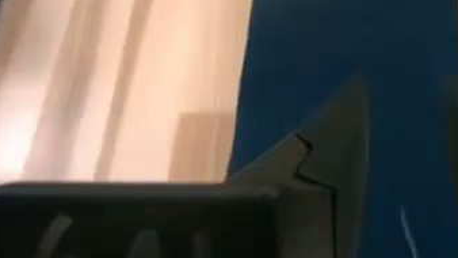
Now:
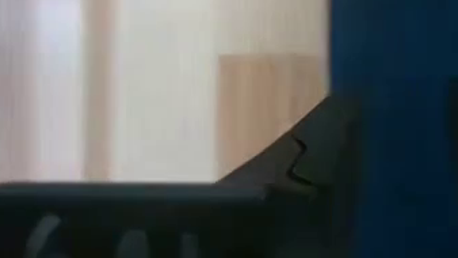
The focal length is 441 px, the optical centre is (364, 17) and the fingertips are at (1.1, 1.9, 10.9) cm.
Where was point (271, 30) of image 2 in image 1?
[209, 99]
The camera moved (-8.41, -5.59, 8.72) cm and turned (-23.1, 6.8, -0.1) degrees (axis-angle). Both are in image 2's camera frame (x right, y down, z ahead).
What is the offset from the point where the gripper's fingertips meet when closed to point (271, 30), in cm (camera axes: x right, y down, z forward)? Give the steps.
Match in image 1: (209, 99)
Lens distortion: small
Without the rotation = (209, 99) rotated by (23.1, -6.8, 0.1) degrees = (145, -82)
Parallax in x = 145 - 271 = -126 px
Pixels from centre = 145 - 364 = -219 px
Depth = (focal length * move right - pixels from centre * move ahead) / parallax = (441 * (-8.41) - (-219) * 8.72) / (-126) = (-3708.81 - (-1909.68)) / (-126) = -1799.13 / (-126) = 14.3 cm
Right of the camera = (x - centre x) * depth / focal length = (271 - 364) * 14.3 / 441 = -3.0 cm
Down from the camera = (y - centre y) * depth / focal length = (30 - 17) * 14.3 / 441 = 0.4 cm
From the fingertips = (right, down, depth) - fingertips = (-3.0, 0.4, 14.3) - (1.1, 1.9, 10.9) = (-4.1, -1.5, 3.4) cm
Between the fingers? no
